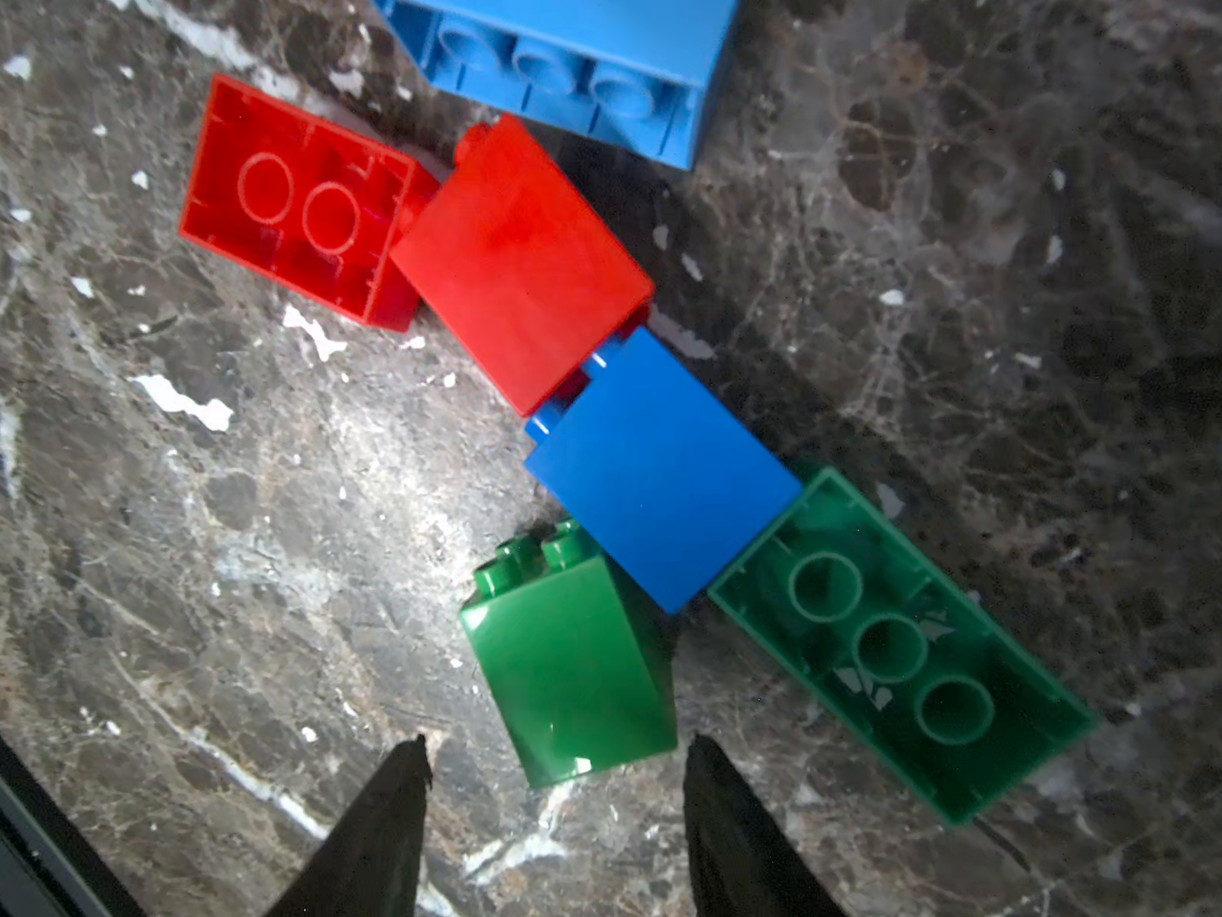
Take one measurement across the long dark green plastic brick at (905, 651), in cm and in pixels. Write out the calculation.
Actual span: about 3.1 cm
Edges: (842, 718), (962, 592)
Apparent span = sqrt((962 - 842)^2 + (718 - 592)^2) = 174 px
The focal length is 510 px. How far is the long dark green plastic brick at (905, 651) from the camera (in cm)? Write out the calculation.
Depth = focal length * actual span / apparent span = 510 * 3.1 / 174 = 9.1 cm
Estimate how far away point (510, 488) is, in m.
0.130
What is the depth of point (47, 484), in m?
0.157
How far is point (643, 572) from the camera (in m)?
0.095
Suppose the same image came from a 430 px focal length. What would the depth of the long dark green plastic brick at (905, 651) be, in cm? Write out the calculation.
Depth = focal length * actual span / apparent span = 430 * 3.1 / 174 = 7.7 cm
